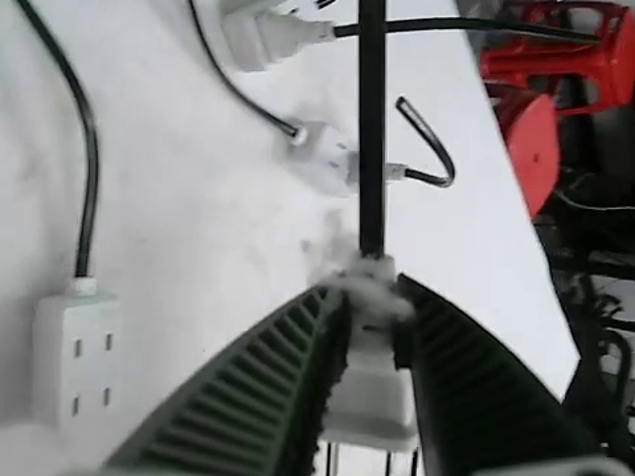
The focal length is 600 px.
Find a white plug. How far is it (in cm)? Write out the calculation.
Position in the image: (76, 324)
Endpoints: (77, 279), (77, 427)
Span in pixels = 427 - 279 = 148 px
Physical span ~ 6.4 cm
Distance = focal length * physical span / span in pixels = 600 * 6.4 / 148 = 25.9 cm
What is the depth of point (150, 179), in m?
0.271
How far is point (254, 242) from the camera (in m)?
0.320
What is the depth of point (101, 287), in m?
0.258
